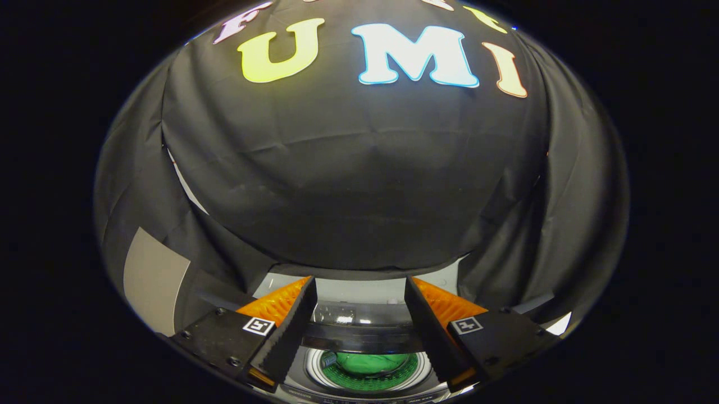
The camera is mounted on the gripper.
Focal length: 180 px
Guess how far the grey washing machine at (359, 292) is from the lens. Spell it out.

eighty-six centimetres

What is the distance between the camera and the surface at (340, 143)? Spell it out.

fifty-six centimetres

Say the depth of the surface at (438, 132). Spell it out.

fifty centimetres

